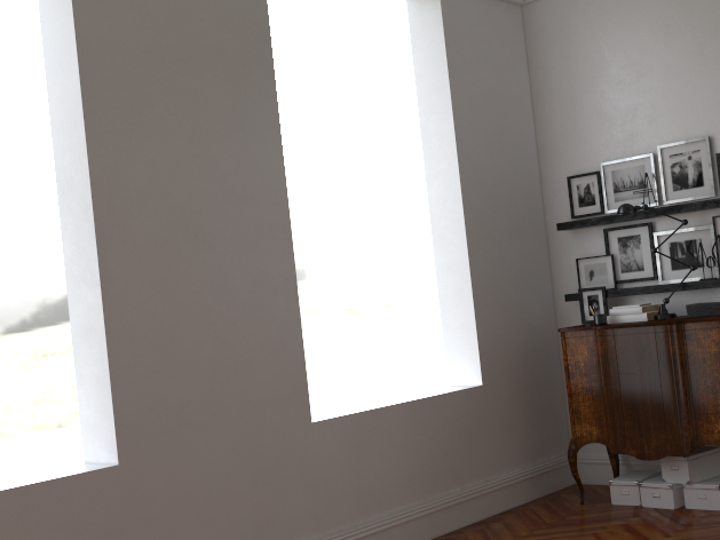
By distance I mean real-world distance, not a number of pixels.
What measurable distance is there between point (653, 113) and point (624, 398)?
6.62ft

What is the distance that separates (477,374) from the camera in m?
6.93

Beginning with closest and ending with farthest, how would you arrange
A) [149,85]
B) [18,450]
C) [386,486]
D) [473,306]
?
[149,85], [386,486], [473,306], [18,450]

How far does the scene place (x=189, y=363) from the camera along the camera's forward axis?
5134mm

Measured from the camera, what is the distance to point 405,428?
629cm

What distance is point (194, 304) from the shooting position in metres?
5.19

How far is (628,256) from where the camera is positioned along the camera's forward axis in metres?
7.20

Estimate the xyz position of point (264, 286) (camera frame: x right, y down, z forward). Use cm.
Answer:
(-52, 9, 556)

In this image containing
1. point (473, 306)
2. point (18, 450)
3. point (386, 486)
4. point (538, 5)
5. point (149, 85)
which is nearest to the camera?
point (149, 85)

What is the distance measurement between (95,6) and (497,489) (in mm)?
4038

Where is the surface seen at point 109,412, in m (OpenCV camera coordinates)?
(-1.19, 0.68, 4.81)

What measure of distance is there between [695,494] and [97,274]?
396 centimetres

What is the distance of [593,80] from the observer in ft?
24.2

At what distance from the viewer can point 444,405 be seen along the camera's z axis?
6.59 m

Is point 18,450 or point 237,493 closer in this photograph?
point 237,493

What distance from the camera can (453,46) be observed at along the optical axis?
7068 millimetres

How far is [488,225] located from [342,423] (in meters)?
2.01

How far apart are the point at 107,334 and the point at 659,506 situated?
377 centimetres

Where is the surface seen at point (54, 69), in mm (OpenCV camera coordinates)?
(-1494, -982, 4986)

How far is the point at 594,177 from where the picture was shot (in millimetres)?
7358

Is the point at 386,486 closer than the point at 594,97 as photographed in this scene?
Yes

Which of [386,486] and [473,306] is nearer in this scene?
[386,486]

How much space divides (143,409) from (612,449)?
3.24 m
